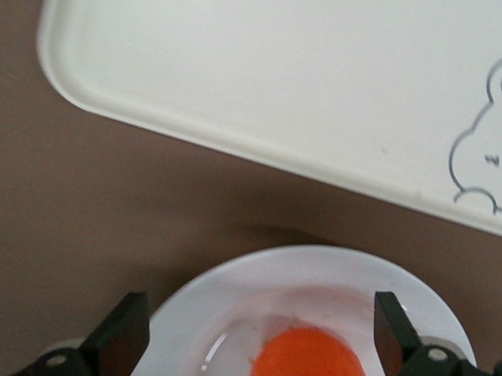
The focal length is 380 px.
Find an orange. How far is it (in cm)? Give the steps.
Location: (309, 363)
Endpoints: (257, 356), (356, 356)
Size in the image = 356 - 257 = 99 px
True size ≈ 6.2 cm
Depth = focal length × true size / size in the image = 380 × 6.2 / 99 = 23.8 cm
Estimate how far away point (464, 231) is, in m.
0.255
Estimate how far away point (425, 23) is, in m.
0.228
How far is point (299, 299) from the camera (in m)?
0.242
